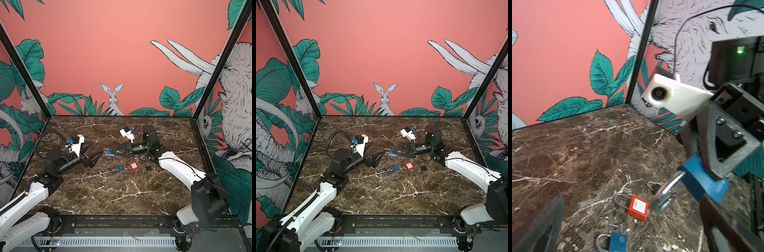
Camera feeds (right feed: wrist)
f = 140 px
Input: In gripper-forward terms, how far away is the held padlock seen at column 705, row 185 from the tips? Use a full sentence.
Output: The remaining forward travel before the fingers are even with the held padlock seen at column 705, row 185 is 1.6 cm.
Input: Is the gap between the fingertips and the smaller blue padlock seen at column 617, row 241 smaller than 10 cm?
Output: No.
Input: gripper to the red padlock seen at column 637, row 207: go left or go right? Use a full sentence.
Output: To reach the red padlock seen at column 637, row 207, the hand has to go right.
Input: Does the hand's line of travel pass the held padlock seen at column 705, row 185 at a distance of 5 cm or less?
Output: No.
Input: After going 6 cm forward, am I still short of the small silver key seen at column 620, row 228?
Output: Yes.
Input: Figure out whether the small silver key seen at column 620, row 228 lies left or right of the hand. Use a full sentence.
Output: With the gripper as reference, the small silver key seen at column 620, row 228 sits to the left.
